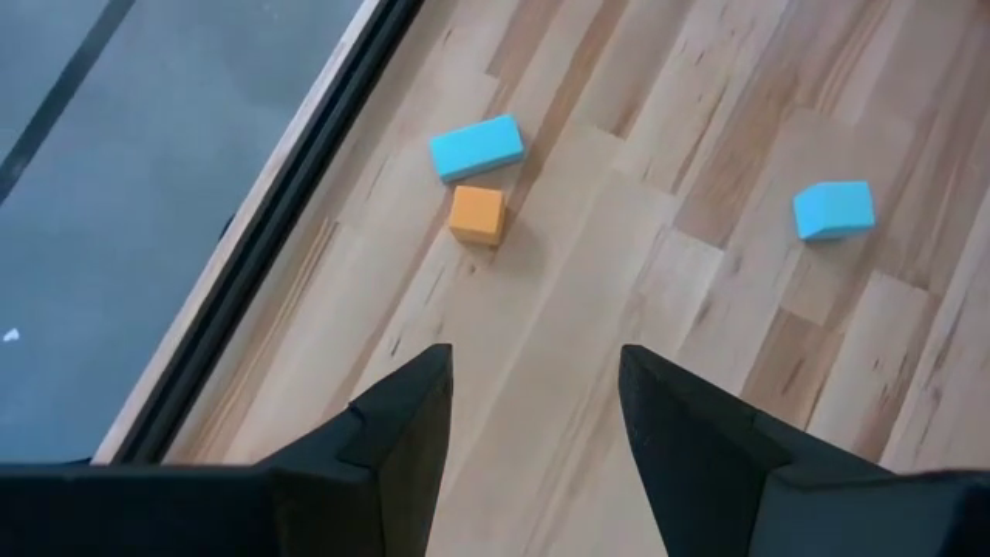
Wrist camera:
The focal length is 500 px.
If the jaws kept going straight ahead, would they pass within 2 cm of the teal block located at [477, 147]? No.
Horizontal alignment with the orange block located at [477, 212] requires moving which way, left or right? Left.
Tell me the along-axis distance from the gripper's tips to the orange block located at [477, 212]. 219 mm.
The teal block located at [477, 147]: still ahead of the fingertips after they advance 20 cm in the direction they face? Yes.
